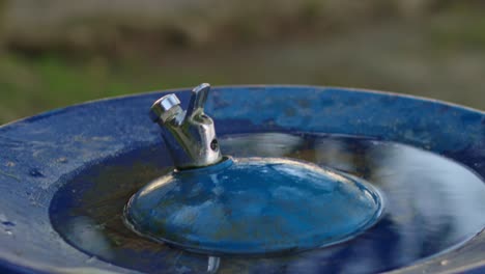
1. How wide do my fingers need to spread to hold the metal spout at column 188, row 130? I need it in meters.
0.037 m.
